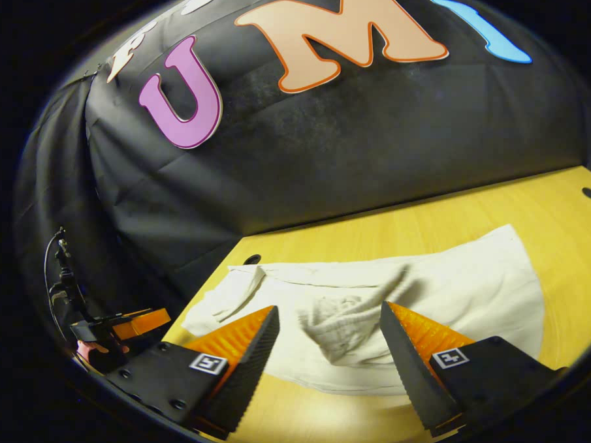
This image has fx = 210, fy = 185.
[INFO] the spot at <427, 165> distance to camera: 37 centimeters
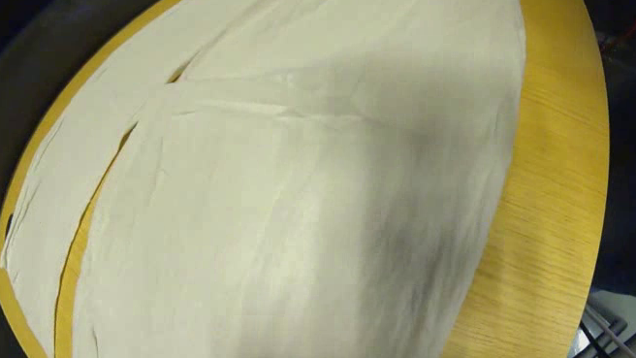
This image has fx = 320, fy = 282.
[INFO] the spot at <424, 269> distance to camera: 13 centimeters
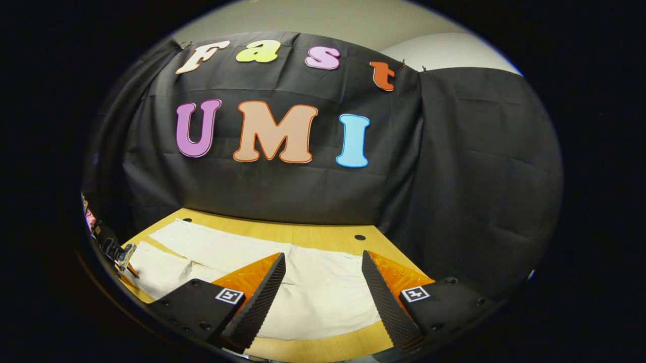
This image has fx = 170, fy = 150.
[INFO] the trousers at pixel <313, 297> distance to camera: 30 centimeters
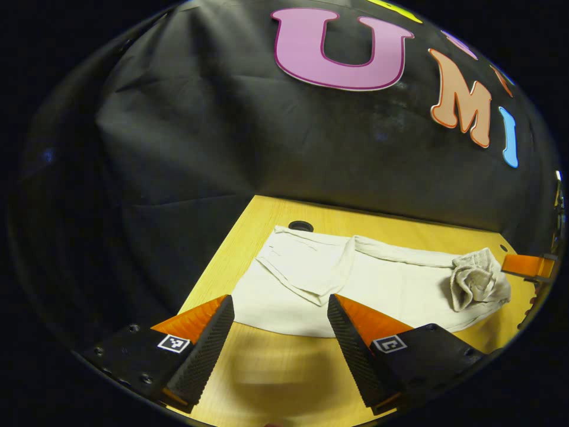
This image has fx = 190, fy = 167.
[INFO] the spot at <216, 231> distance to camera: 56 centimeters
